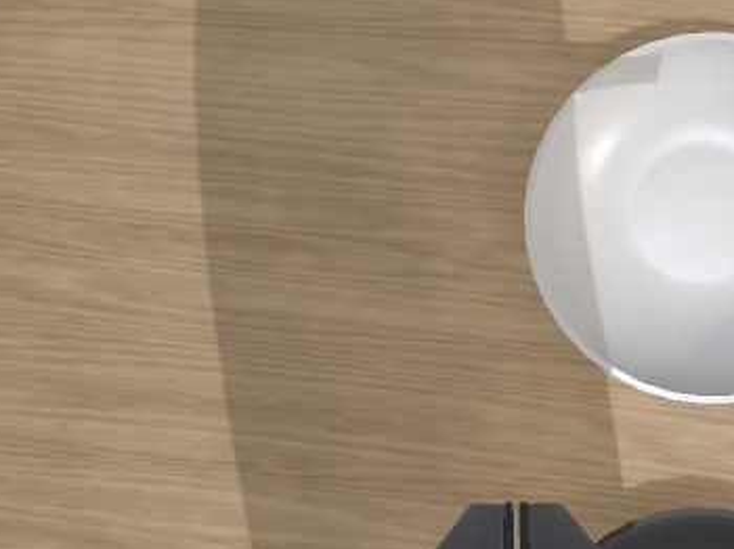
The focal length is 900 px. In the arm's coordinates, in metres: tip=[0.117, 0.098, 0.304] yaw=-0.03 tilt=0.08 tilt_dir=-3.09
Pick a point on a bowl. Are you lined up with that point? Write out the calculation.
Bowl: pixel (714, 216)
Going straight down, the gripper lands at: (553, 315)
Offset right in the picture ~ 0.072 m
Offset up in the picture ~ 0.039 m
Picture right, in the arm's axes = (cos(yaw), sin(yaw)) = (cos(-0.03), sin(-0.03)) = (1.000, -0.030)
Picture up, in the arm's axes = (-sin(yaw), cos(yaw)) = (0.030, 1.000)
Move = offset right * picture right + offset up * picture up = 0.072 * (1.000, -0.030) + 0.039 * (0.030, 1.000) = (0.073, 0.037) m
New position = tip + move = (0.117, 0.098) + (0.073, 0.037) = (0.190, 0.135) m
Length of the move = sqrt(0.073**2 + 0.037**2) = 0.082 m
Lined up (within 0.02 m)? 0.082 >= 0.02, so no
